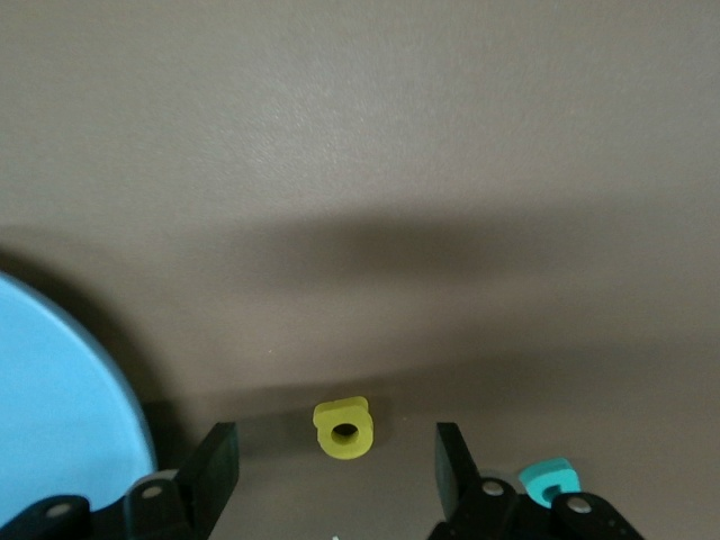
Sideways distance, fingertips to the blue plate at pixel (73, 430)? Estimate: 116 mm to the left.
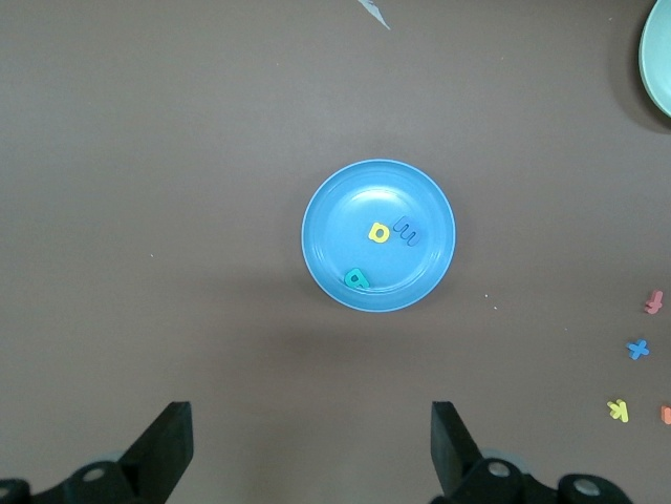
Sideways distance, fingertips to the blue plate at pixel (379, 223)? Estimate: 63 mm to the right.
